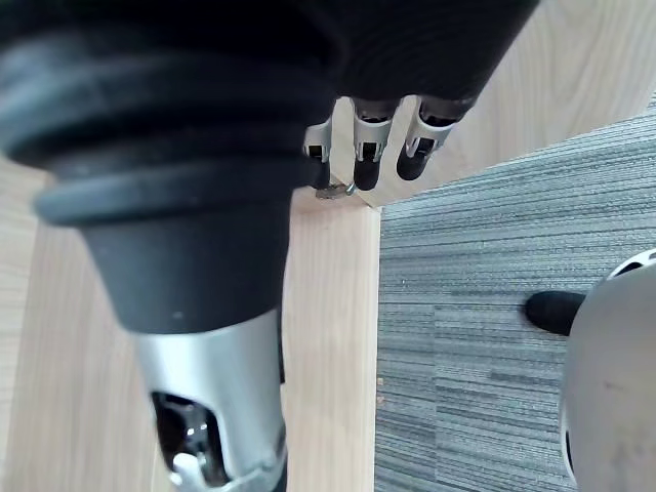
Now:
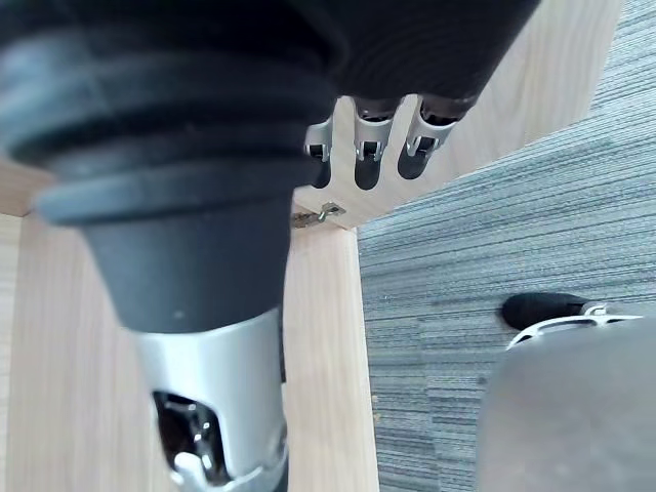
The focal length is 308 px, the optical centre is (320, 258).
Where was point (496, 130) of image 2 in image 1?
[548, 114]
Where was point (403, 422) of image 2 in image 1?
[406, 408]
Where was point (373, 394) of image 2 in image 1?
[379, 376]
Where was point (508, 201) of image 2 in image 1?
[547, 195]
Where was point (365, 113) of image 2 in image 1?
on the gripper
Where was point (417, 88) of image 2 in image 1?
on the gripper
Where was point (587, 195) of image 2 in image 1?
[632, 197]
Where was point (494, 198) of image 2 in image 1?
[532, 190]
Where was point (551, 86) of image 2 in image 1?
[615, 72]
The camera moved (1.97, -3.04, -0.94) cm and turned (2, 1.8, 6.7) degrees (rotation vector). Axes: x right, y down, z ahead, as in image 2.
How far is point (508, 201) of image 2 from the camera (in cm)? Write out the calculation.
Same point in image 1: (547, 195)
Lens distortion: small
Corrected for the turn = (547, 195) rotated by (-2, -1.8, -6.7) degrees = (523, 183)
Parallax in y = 183 − 201 = -18 px
Pixels from centre = 183 − 258 = -75 px
Depth = (focal length × move down − pixels from centre × move ahead) ÷ parallax = (308 × (-3.04) − (-75) × (-0.94)) ÷ (-18) = (-936.32 − 70.5) ÷ (-18) = -1006.82 ÷ (-18) = 55.9 cm
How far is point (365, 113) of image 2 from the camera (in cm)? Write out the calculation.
Same point in image 1: it moves with the camera, so can't triangulate
Depth ≈ 13.2 cm
